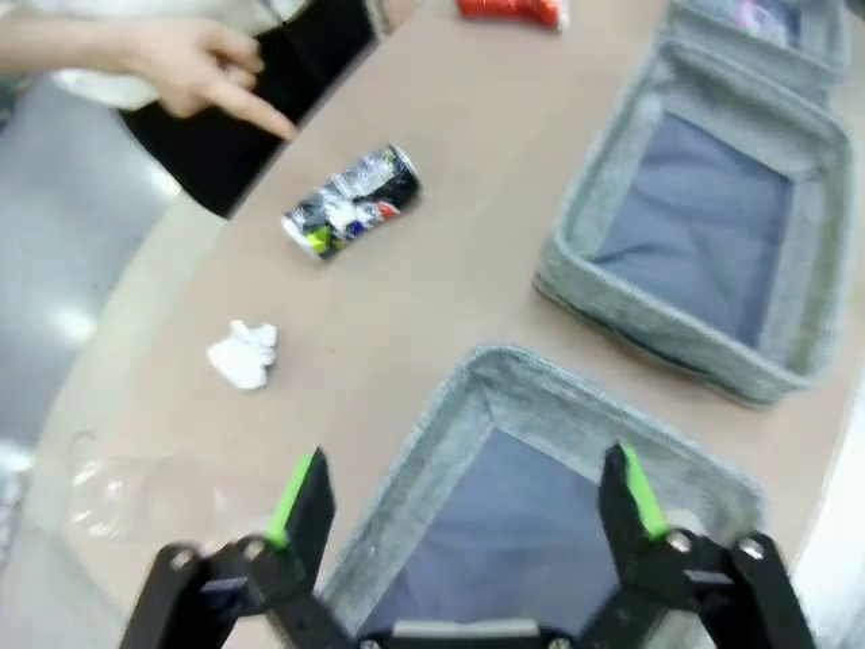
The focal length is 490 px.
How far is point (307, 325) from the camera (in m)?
0.401
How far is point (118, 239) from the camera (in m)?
1.571
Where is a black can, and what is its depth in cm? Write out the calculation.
Location: (353, 203)
Endpoints: (295, 241), (412, 166)
Size in the image = √((412 − 295)² + (241 − 166)²) = 139 px
True size ≈ 11.3 cm
Depth = focal length × true size ÷ size in the image = 490 × 11.3 ÷ 139 = 39.8 cm
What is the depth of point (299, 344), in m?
0.396
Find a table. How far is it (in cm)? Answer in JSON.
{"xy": [446, 272], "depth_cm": 39.9}
